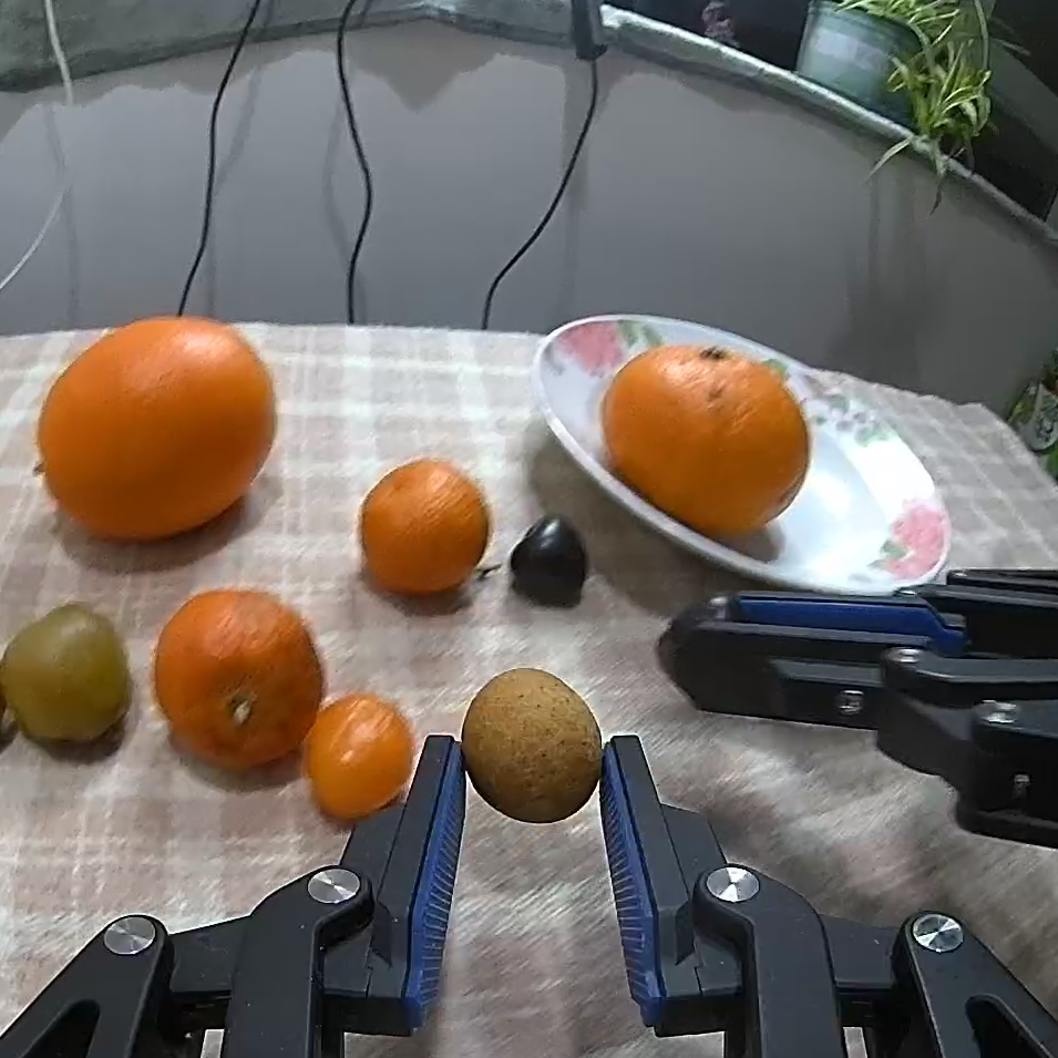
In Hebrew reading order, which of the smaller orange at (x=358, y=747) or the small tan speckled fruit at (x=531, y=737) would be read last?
the smaller orange
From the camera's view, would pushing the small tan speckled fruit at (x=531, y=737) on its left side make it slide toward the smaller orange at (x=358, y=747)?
no
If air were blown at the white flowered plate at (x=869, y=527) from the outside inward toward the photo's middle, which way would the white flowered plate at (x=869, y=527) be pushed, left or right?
left
